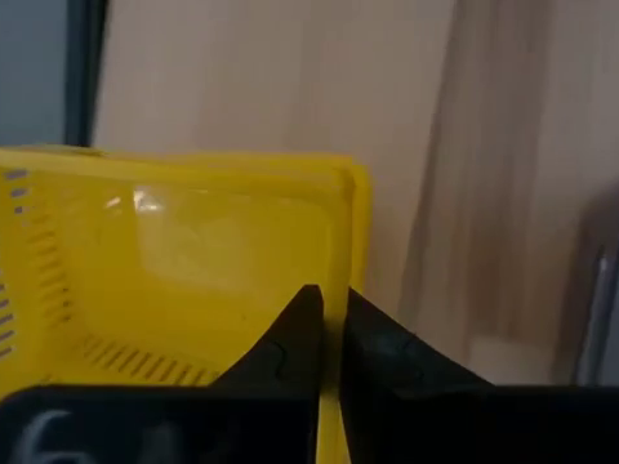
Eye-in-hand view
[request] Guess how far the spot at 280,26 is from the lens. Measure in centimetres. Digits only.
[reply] 20.7
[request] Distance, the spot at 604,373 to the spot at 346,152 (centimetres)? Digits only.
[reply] 15.9
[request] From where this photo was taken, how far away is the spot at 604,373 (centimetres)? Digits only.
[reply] 19.8
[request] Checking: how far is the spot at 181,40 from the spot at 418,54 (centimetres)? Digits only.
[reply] 13.0
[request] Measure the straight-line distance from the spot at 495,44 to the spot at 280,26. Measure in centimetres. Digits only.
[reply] 11.0
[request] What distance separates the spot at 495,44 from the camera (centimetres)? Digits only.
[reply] 21.7
